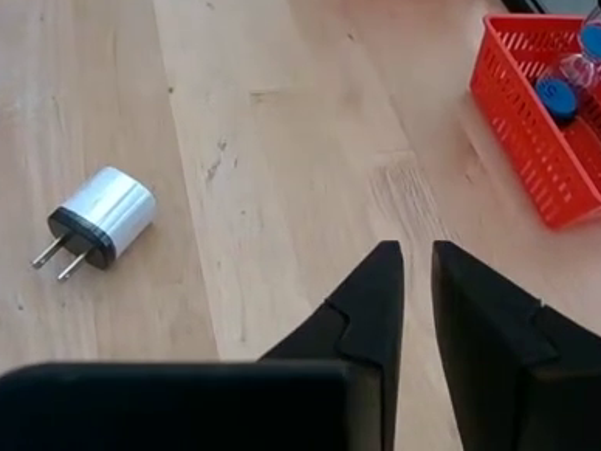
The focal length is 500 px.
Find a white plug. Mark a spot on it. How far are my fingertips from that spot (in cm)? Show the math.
Where the fingertips would meet: at (417, 262), depth ≈ 10.9 cm
White plug: at (98, 223), depth ≈ 21.2 cm
Ahead = object depth − fingertip depth = 21.2 − 10.9 = 10.3 cm
Right of the fingertips ≈ -12.6 cm
Down from the fingertips ≈ 0.2 cm
Distance = √(ahead² + right² + down²) = √(10.3² + (-12.6)² + 0.2²) = 16.3 cm
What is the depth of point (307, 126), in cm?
31.0
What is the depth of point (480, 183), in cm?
32.2
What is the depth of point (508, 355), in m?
0.06
